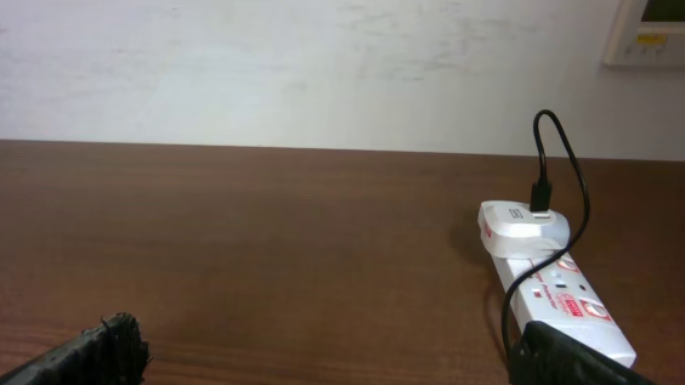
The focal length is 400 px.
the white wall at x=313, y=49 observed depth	55.5 centimetres
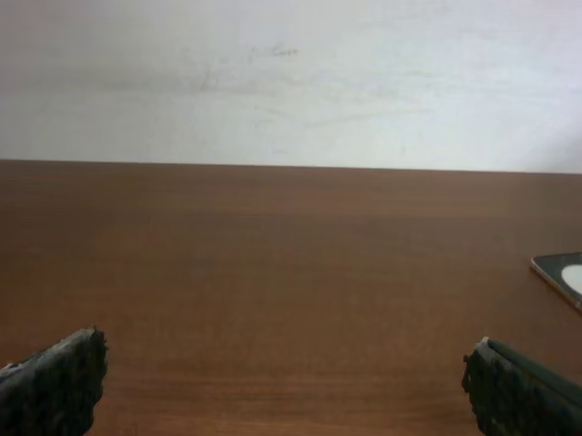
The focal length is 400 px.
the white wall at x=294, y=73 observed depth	55.1 centimetres
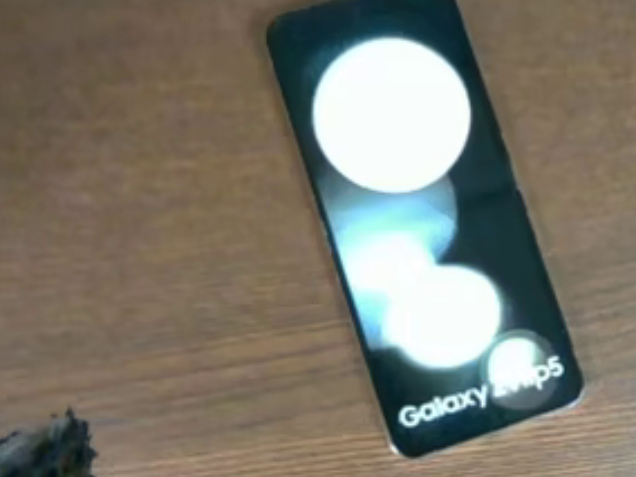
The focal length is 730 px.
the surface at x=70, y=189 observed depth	27.7 centimetres
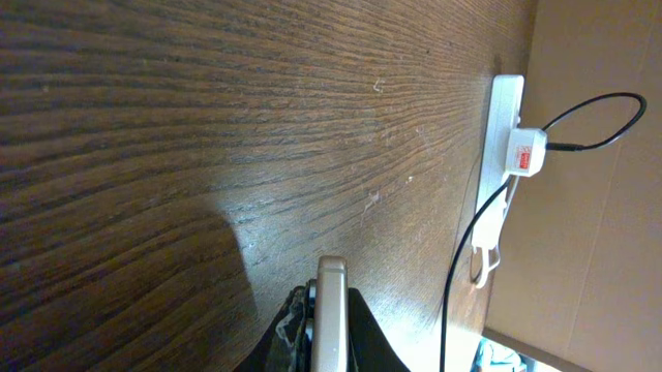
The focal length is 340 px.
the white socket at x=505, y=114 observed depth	36.4 centimetres
